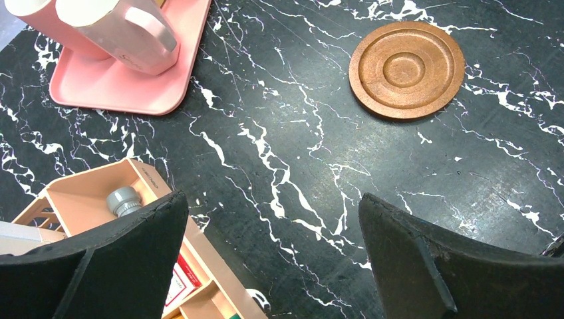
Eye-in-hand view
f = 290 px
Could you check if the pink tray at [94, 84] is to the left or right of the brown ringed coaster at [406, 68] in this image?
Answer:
left
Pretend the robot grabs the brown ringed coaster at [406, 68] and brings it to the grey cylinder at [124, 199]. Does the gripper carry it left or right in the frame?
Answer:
left
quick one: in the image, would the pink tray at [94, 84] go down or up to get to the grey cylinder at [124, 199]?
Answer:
down
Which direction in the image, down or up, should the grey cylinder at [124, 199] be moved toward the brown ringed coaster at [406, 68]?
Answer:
up
